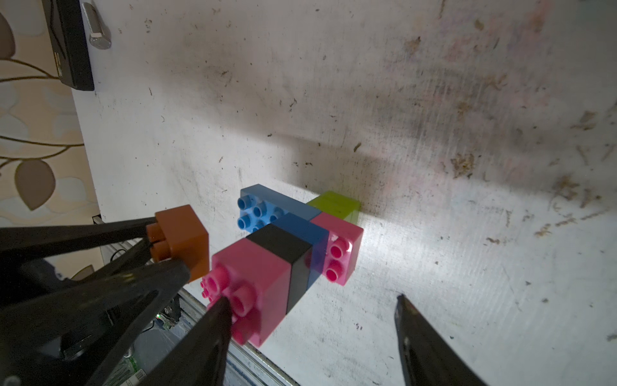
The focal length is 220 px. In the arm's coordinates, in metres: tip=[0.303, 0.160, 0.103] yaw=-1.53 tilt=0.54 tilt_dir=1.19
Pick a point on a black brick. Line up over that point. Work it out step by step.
Black brick: pixel (283, 246)
Going straight down, the gripper lands at: (349, 260)
Offset right in the image ≈ -0.026 m
Offset up in the image ≈ 0.016 m
Image right, in the arm's axes = (cos(yaw), sin(yaw)) = (cos(-1.53), sin(-1.53)) = (0.041, -0.999)
Image up, in the arm's axes = (-sin(yaw), cos(yaw)) = (0.999, 0.041)
Move = offset right · image right + offset up · image up = -0.026 · (0.041, -0.999) + 0.016 · (0.999, 0.041) = (0.015, 0.027) m
Target = tip + move = (0.303, 0.160) + (0.015, 0.027) = (0.318, 0.187) m
Length of the move = √(0.015² + 0.027²) = 0.031 m
Lined up to begin with (within 0.02 m)? 0.031 ≥ 0.02, so no
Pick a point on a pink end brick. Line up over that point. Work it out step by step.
Pink end brick: pixel (254, 267)
Going straight down, the gripper lands at: (349, 260)
Offset right in the image ≈ -0.028 m
Offset up in the image ≈ 0.014 m, after correcting for the viewing angle (in raw pixels, the point is below the landing spot)
Image right, in the arm's axes = (cos(yaw), sin(yaw)) = (cos(-1.53), sin(-1.53)) = (0.041, -0.999)
Image up, in the arm's axes = (-sin(yaw), cos(yaw)) = (0.999, 0.041)
Move = offset right · image right + offset up · image up = -0.028 · (0.041, -0.999) + 0.014 · (0.999, 0.041) = (0.013, 0.029) m
Target = tip + move = (0.303, 0.160) + (0.013, 0.029) = (0.316, 0.189) m
Length of the move = √(0.013² + 0.029²) = 0.032 m
Lined up to begin with (within 0.02 m)? 0.032 ≥ 0.02, so no
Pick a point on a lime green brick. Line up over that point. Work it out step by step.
Lime green brick: pixel (336, 203)
Going straight down, the gripper lands at: (349, 260)
Offset right in the image ≈ -0.026 m
Offset up in the image ≈ 0.019 m
Image right, in the arm's axes = (cos(yaw), sin(yaw)) = (cos(-1.53), sin(-1.53)) = (0.041, -0.999)
Image up, in the arm's axes = (-sin(yaw), cos(yaw)) = (0.999, 0.041)
Move = offset right · image right + offset up · image up = -0.026 · (0.041, -0.999) + 0.019 · (0.999, 0.041) = (0.018, 0.027) m
Target = tip + move = (0.303, 0.160) + (0.018, 0.027) = (0.321, 0.187) m
Length of the move = √(0.018² + 0.027²) = 0.032 m
Lined up to begin with (within 0.02 m)? 0.032 ≥ 0.02, so no
